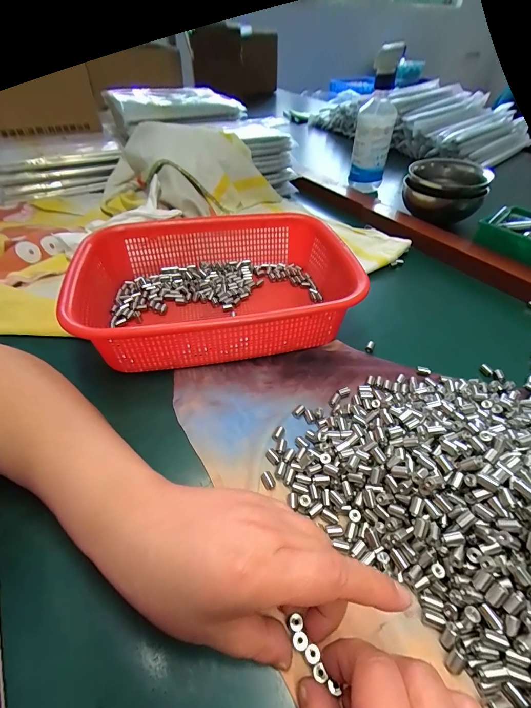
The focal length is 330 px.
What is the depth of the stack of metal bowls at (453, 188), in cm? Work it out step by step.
Edge pixels: (401, 190), (490, 189)
Actual size ≈ 15.2 cm
Size in the image = sqrt((490 - 401)^2 + (190 - 189)^2) = 89 px
Distance = focal length * actual size / size in the image = 330 * 15.2 / 89 = 56.4 cm
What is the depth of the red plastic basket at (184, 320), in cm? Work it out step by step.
Edge pixels: (55, 308), (368, 277)
Actual size ≈ 35.2 cm
Size in the image = sqrt((368 - 55)^2 + (308 - 277)^2) = 315 px
Distance = focal length * actual size / size in the image = 330 * 35.2 / 315 = 36.9 cm
